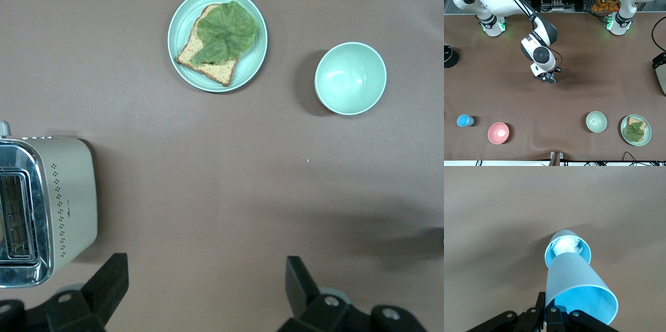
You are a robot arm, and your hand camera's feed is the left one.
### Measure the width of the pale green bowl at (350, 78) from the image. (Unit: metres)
0.134 m.

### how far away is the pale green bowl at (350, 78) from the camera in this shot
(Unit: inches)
21.3 in.

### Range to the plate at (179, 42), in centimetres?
54.4 cm.

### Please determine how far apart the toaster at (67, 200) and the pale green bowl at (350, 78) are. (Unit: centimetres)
59.5 cm.

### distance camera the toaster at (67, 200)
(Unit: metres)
0.485 m.

